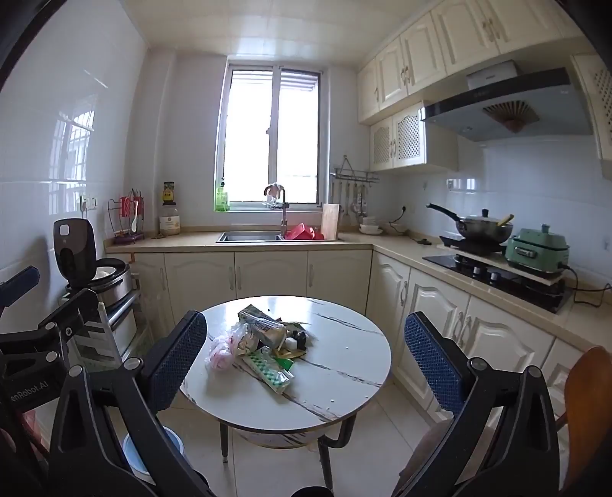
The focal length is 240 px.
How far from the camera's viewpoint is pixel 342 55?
1497 mm

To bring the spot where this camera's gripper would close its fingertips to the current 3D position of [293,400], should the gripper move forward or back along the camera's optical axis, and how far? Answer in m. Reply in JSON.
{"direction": "forward", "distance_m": 0.223}

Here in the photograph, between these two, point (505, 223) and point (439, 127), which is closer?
point (505, 223)

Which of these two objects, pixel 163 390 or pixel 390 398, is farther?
pixel 390 398

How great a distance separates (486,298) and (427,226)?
109.8cm

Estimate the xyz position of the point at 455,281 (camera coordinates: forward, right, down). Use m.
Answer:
(0.755, 0.578, 0.130)

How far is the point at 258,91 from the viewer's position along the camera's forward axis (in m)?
1.642

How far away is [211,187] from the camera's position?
1.589 meters

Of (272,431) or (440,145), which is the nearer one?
(272,431)

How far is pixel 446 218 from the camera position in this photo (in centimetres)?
139.6

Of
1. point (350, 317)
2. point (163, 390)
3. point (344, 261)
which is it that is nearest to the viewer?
point (163, 390)

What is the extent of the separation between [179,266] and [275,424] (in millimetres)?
1061

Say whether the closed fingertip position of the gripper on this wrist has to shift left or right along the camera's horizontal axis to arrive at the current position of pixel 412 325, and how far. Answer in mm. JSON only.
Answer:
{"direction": "right", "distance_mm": 51}

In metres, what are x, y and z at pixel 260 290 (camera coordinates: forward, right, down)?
(1.269, -0.227, 0.236)

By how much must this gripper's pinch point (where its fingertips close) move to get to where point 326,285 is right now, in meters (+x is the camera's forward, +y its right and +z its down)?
(1.226, 0.141, 0.184)

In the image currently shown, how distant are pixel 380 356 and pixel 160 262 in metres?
1.148

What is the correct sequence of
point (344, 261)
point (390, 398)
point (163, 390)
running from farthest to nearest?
point (344, 261)
point (390, 398)
point (163, 390)

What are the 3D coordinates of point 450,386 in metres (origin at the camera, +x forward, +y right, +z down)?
(0.061, 0.053, 0.050)

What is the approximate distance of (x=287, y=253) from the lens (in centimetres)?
126.8

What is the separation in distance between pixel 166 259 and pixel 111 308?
446mm

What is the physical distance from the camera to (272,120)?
1.704 metres

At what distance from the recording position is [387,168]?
5.218ft

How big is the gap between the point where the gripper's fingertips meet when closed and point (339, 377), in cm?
36.6

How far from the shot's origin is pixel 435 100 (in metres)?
1.036

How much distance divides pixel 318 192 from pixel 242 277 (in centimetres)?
99.5

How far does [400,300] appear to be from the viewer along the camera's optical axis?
111.1cm

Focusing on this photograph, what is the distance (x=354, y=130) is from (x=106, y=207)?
1.895 m
